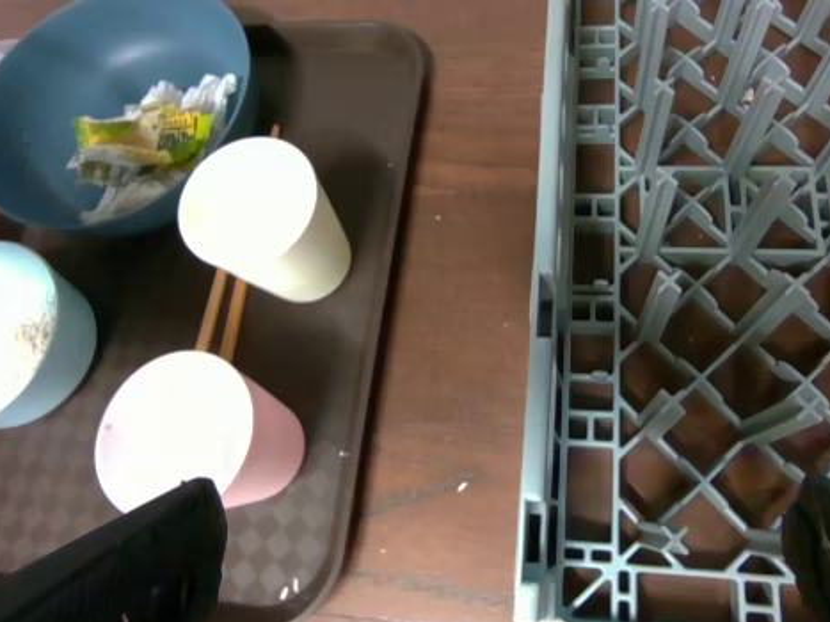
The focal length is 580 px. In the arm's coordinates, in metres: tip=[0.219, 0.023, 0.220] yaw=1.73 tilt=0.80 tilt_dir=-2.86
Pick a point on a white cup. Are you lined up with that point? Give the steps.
White cup: at (258, 221)
Where the gripper would land, going straight down: (541, 532)
Error right in the image ≈ -0.142 m
Error up in the image ≈ 0.148 m
Image right, in the arm's axes = (cos(yaw), sin(yaw)) = (cos(1.73), sin(1.73)) = (-0.159, 0.987)
Image up, in the arm's axes = (-sin(yaw), cos(yaw)) = (-0.987, -0.159)
Move = error right · image right + error up · image up = -0.142 · (-0.159, 0.987) + 0.148 · (-0.987, -0.159) = (-0.123, -0.164) m
New position = tip + move = (0.219, 0.023) + (-0.123, -0.164) = (0.096, -0.141) m
Length of the move = √((-0.123)² + (-0.164)²) = 0.205 m
Lined up (within 0.02 m)? 0.205 ≥ 0.02, so no
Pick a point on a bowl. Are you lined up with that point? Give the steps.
Bowl: at (0, 294)
Where the gripper would land, going straight down: (541, 532)
Error right in the image ≈ -0.350 m
Error up in the image ≈ 0.140 m
Image right, in the arm's axes = (cos(yaw), sin(yaw)) = (cos(1.73), sin(1.73)) = (-0.159, 0.987)
Image up, in the arm's axes = (-sin(yaw), cos(yaw)) = (-0.987, -0.159)
Move = error right · image right + error up · image up = -0.350 · (-0.159, 0.987) + 0.140 · (-0.987, -0.159) = (-0.083, -0.368) m
New position = tip + move = (0.219, 0.023) + (-0.083, -0.368) = (0.136, -0.345) m
Length of the move = √((-0.083)² + (-0.368)²) = 0.377 m
Lined up (within 0.02 m)? 0.377 ≥ 0.02, so no
